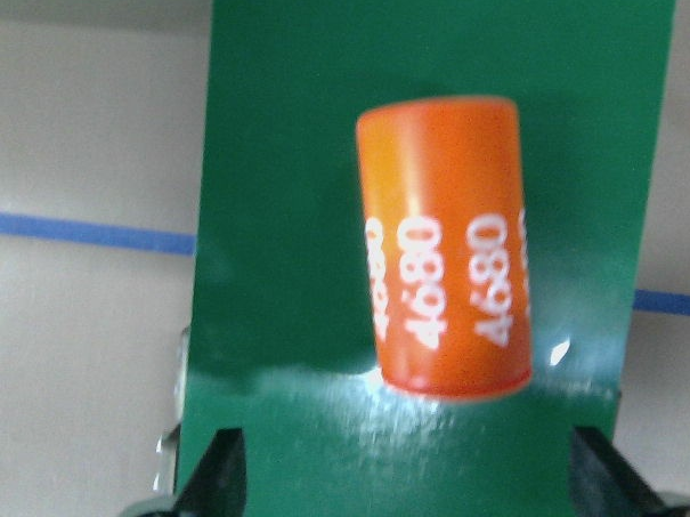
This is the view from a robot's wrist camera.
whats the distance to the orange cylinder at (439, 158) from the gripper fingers 8.4 cm.
